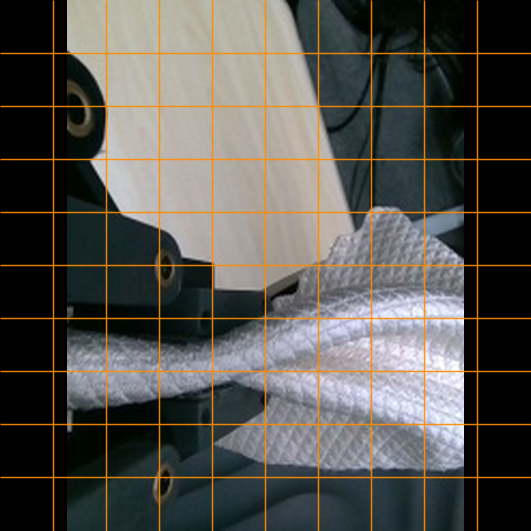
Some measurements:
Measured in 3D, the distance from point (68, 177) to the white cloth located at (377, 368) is 7 cm.
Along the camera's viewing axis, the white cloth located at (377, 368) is 10 cm out.
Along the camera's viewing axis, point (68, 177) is 7 cm out.
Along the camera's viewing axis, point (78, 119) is 6 cm out.
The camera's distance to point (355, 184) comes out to 139 cm.
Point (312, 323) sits 9 cm from the camera.
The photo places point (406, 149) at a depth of 156 cm.
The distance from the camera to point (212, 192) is 37 cm.
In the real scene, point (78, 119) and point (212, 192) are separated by 31 cm, point to point.
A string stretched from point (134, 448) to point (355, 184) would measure 138 cm.
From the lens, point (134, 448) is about 7 cm away.
